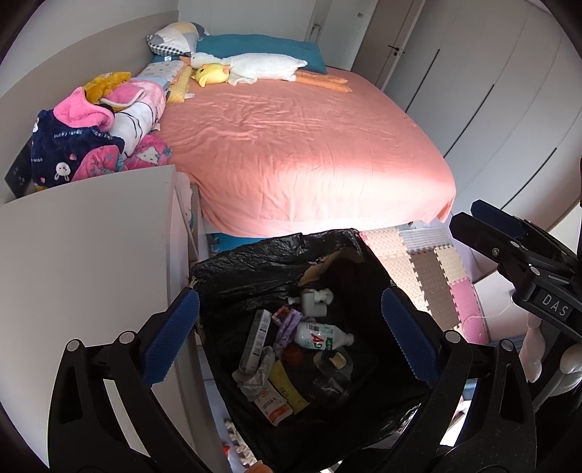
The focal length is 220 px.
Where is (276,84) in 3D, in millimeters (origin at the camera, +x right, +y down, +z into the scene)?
(-98, -929, 1193)

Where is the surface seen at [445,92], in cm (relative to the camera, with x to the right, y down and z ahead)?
(148.1, -134.7, 147.4)

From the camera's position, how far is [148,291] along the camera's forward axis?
0.206 m

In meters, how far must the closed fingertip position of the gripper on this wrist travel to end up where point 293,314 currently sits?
0.362

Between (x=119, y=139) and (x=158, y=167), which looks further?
(x=119, y=139)

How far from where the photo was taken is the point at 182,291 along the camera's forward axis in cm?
10.1

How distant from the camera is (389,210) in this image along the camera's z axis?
1.118 metres

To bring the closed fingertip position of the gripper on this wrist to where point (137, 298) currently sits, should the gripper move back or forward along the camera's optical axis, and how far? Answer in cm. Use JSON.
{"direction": "forward", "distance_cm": 6.7}

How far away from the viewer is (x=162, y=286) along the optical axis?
21.2cm

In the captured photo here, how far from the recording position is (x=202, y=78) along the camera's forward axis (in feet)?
3.264

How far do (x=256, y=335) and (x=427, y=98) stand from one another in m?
2.521

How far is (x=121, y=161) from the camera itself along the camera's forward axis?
386mm

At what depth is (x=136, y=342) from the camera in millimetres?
62

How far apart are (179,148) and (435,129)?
2.239m

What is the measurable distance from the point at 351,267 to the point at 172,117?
94.5cm

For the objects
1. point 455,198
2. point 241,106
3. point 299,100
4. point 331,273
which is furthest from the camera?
point 455,198

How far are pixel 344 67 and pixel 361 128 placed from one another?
10.741 feet

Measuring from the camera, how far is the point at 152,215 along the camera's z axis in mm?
255

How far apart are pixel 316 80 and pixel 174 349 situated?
165.9cm

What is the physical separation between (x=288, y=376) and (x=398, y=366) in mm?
242

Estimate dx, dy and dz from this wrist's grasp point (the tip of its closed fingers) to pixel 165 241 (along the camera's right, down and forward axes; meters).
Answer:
(-0.153, -0.023, 0.112)

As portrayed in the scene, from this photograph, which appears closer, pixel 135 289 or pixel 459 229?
pixel 459 229

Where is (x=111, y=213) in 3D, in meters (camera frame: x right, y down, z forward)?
(-0.250, -0.025, 0.238)

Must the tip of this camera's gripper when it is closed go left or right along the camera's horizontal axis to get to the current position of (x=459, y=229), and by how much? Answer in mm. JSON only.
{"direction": "right", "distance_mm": 108}

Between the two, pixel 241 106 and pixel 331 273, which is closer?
pixel 331 273

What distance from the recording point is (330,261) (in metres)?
0.515

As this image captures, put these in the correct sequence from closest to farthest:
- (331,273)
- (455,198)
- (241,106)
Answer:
(331,273), (241,106), (455,198)
